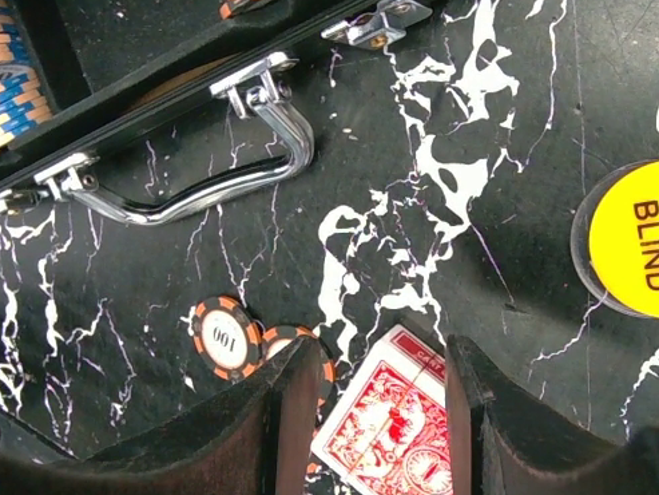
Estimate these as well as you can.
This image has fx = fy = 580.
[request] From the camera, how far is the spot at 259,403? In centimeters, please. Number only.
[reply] 9.7
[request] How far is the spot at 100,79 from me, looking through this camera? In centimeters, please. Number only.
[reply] 26.6
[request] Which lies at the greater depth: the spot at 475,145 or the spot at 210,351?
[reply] spot at 210,351
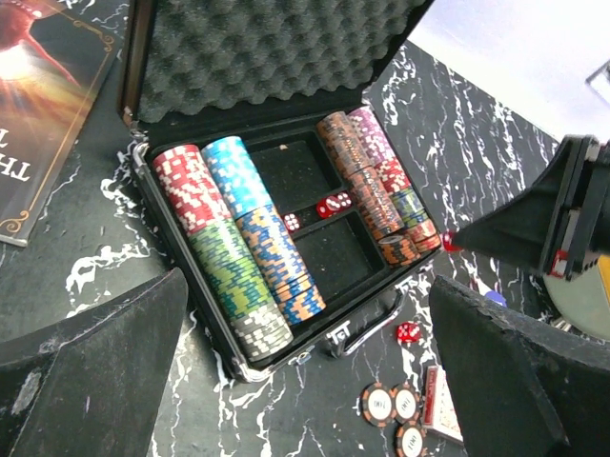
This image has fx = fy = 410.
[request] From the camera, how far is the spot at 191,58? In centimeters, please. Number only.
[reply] 30.0
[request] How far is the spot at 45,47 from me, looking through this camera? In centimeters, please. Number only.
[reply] 33.4
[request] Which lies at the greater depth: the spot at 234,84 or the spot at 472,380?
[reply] spot at 234,84
